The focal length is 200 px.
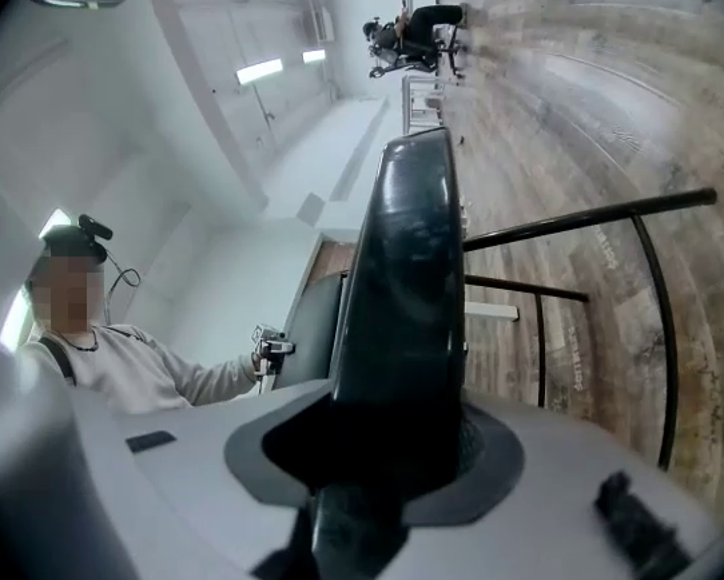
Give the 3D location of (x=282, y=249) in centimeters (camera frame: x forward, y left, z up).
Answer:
(200.4, 82.6, 41.7)

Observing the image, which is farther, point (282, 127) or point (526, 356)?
point (282, 127)

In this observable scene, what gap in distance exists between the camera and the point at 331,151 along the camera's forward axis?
2.87 m

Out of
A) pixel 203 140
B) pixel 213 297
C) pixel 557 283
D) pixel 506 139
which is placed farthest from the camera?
pixel 213 297

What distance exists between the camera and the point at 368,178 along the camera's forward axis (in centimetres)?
258.9

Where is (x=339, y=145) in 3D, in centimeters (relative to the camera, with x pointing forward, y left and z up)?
(295.8, 40.0, 244.9)

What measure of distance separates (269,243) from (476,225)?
2.04 metres

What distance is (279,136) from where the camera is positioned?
320.0 centimetres

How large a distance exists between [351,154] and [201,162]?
2056mm

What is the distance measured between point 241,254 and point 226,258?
0.711ft

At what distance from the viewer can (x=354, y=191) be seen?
8.162ft

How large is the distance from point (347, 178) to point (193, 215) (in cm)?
212.0

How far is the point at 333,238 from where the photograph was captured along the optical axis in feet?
6.78

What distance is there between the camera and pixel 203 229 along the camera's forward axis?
7.377ft

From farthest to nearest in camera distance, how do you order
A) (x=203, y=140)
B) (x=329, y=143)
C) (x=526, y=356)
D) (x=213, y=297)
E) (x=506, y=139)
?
(x=329, y=143)
(x=213, y=297)
(x=203, y=140)
(x=506, y=139)
(x=526, y=356)

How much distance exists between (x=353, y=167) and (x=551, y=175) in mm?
2767

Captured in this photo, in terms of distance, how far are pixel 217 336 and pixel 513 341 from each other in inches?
87.58

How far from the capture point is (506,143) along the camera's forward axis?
2.587ft

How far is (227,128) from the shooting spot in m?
1.34

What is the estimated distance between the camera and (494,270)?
39.40 inches

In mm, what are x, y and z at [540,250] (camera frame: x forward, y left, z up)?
(593, -667, 142)

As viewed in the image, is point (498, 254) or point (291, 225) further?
point (291, 225)

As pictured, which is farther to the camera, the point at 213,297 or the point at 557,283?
the point at 213,297
